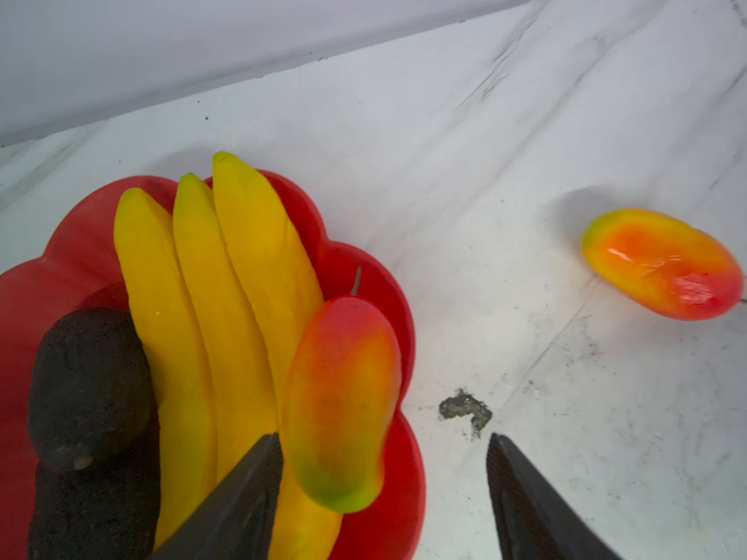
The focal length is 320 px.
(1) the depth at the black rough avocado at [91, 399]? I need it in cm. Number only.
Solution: 14.4
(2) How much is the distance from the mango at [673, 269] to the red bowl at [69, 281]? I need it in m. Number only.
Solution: 0.339
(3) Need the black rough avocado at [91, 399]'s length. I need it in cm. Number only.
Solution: 7.7
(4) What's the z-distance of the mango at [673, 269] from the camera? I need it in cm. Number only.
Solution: 16.8
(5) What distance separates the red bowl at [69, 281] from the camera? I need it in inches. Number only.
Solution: 7.2
